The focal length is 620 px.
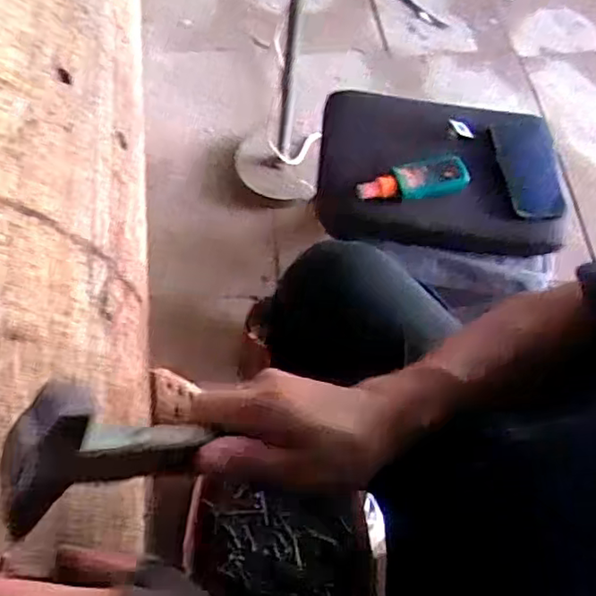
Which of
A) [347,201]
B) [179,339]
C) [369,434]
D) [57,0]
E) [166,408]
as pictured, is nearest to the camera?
[369,434]

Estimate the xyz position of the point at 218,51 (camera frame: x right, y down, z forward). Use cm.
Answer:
(-17.1, -53.2, 133.4)

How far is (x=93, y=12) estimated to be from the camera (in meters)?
0.590

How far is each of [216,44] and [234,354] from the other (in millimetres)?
725

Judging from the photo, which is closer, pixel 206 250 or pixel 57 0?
pixel 57 0

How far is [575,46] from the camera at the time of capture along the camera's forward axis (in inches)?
54.88

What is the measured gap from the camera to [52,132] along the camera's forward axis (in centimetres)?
47.9

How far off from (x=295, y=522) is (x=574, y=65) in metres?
1.260

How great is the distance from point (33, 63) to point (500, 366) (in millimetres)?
422

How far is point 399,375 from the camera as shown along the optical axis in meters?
0.429

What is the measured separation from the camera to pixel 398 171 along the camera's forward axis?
2.718 ft

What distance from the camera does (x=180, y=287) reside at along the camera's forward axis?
1059 mm

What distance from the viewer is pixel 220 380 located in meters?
0.991

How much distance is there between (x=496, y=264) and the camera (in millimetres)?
858

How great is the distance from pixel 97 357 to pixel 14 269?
0.291ft

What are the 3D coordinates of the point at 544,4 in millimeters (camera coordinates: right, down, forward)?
(585, -695, 1465)

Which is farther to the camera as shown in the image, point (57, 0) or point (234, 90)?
point (234, 90)

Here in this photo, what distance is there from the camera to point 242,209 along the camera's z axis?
1153mm

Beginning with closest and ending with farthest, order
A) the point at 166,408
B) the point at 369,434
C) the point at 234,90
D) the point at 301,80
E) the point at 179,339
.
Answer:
the point at 369,434 → the point at 166,408 → the point at 179,339 → the point at 301,80 → the point at 234,90

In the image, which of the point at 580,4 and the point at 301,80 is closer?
the point at 301,80

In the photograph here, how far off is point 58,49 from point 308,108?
0.749m

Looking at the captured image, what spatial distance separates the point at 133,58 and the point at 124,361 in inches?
14.26

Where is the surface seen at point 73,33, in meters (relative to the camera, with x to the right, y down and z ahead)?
(-0.198, -0.234, 0.547)
